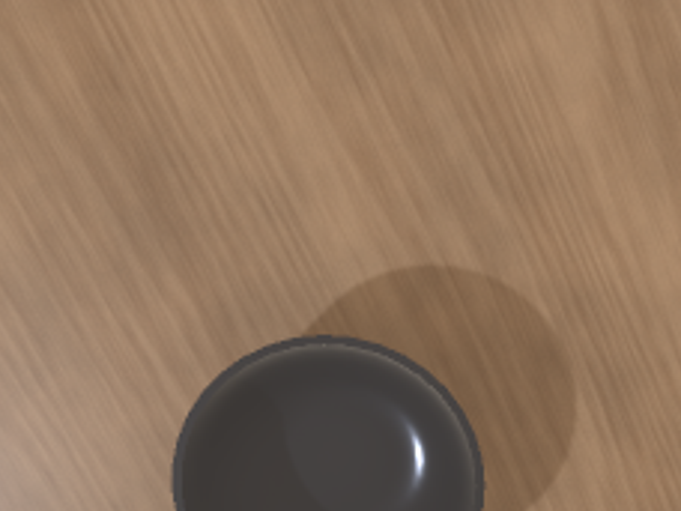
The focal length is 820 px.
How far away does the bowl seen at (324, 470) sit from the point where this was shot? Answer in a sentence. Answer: It's 11.4 in away.
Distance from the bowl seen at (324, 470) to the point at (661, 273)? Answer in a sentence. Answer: I'd say 5.4 in.
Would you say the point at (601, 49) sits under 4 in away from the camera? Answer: no
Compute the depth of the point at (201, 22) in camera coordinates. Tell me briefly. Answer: Looks like 11.3 in.
